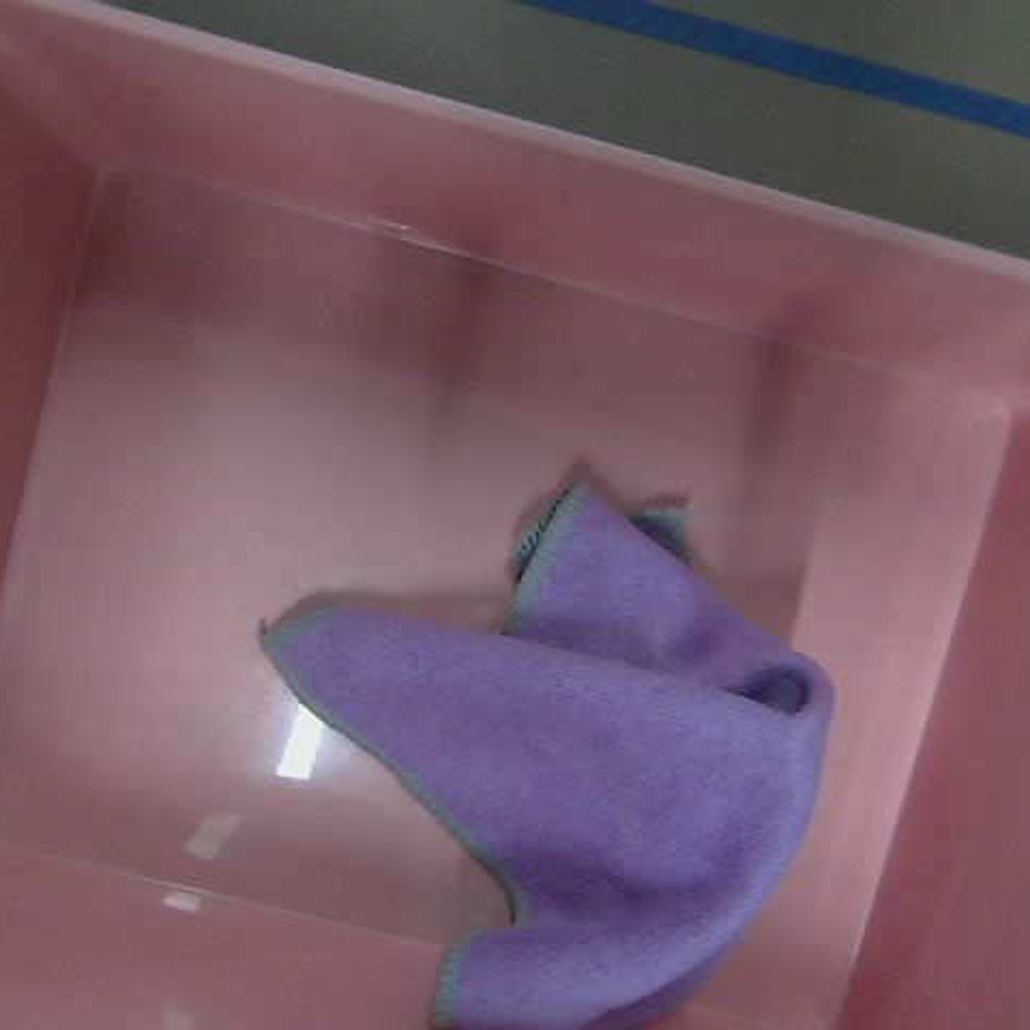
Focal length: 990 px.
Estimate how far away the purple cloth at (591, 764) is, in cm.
30.7
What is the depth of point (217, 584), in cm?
31.6
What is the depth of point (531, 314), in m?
0.31
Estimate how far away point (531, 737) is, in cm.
29.5
